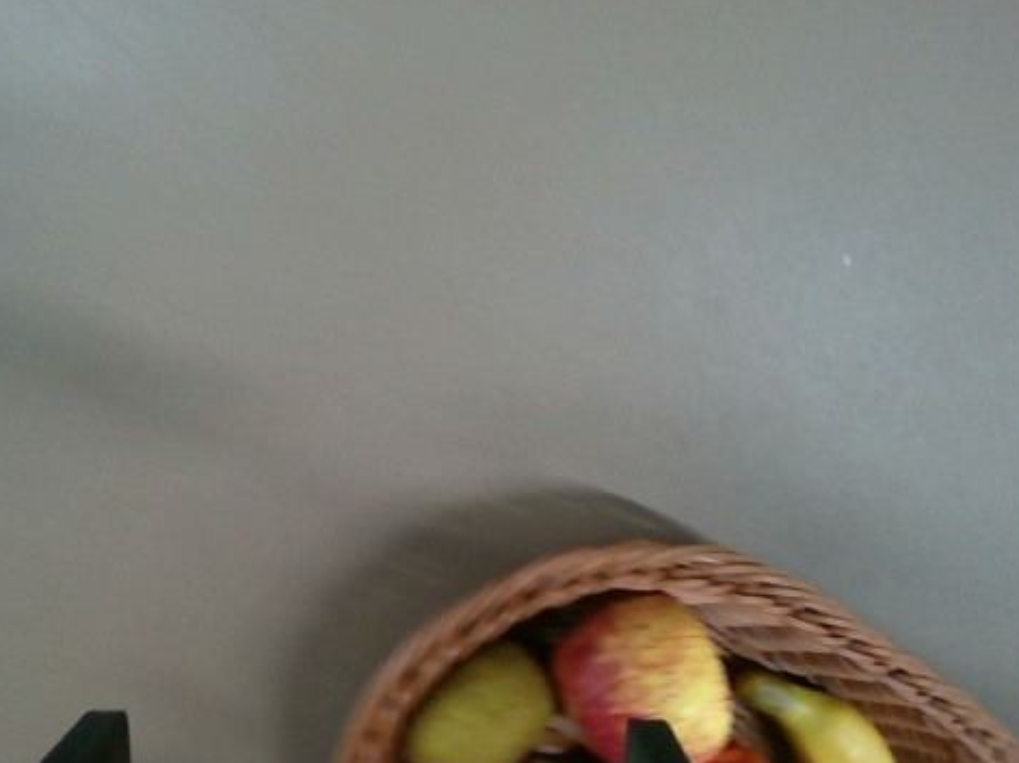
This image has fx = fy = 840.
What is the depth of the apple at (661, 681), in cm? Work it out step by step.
Physical size ≈ 6.2 cm
Opposite edges: (566, 715), (721, 660)
Size in the image = √((721 − 566)² + (715 − 660)²) = 164 px
Depth = focal length × physical size / size in the image = 840 × 6.2 / 164 = 31.8 cm
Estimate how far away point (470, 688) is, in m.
0.32
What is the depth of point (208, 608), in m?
0.38
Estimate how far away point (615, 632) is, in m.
0.31
